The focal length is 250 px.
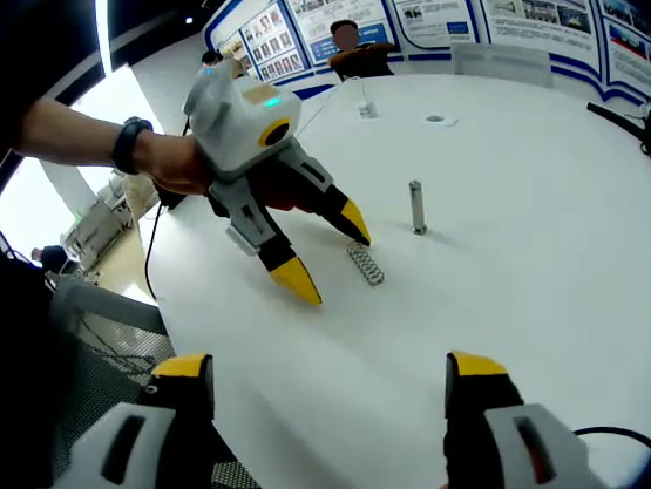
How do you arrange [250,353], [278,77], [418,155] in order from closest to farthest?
[250,353]
[418,155]
[278,77]

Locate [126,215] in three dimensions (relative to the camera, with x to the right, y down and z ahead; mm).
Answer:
(-3389, -483, 3164)

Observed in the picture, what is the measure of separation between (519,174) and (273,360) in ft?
1.202

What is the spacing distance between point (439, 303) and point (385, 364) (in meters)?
0.066

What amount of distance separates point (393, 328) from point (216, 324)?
18.6cm

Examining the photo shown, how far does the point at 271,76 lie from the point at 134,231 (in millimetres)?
3116

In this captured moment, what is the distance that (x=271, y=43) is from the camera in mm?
2412

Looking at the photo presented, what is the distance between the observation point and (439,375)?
14.3 centimetres

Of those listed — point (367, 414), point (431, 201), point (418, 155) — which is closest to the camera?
point (367, 414)

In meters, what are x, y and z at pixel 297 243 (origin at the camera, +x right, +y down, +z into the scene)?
(-0.034, -0.001, 0.294)

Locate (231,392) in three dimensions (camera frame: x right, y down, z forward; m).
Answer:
(-0.085, 0.133, 0.182)

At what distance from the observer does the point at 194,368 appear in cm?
8.8

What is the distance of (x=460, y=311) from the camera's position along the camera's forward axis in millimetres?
170

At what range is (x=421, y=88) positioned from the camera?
64.1 centimetres

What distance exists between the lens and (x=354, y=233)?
0.243 metres

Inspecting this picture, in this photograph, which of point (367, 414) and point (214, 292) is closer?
point (367, 414)

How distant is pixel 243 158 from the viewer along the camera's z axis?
0.161m

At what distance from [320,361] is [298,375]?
0.072 ft

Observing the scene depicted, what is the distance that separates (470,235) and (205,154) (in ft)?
0.823

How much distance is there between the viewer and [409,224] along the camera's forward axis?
255 mm

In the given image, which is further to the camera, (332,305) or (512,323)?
(332,305)

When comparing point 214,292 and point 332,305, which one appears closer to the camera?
point 332,305

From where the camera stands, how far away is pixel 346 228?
0.794ft
